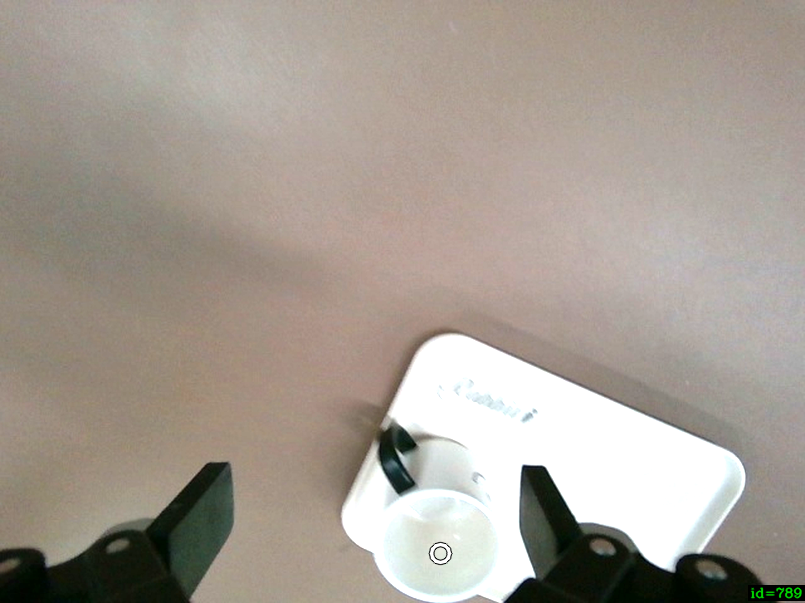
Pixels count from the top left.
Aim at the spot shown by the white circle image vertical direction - Down
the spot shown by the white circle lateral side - Right
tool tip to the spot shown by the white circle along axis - 22.1 cm
